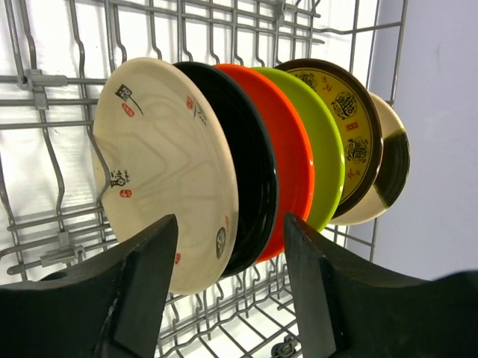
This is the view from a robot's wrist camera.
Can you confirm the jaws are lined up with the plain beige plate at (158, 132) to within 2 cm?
No.
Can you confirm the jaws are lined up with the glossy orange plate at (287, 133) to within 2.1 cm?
No.
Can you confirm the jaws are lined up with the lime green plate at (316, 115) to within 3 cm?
No.
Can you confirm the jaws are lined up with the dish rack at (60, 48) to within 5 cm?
No.
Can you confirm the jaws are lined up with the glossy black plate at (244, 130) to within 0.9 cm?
No.
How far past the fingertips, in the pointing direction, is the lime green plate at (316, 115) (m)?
0.080 m.
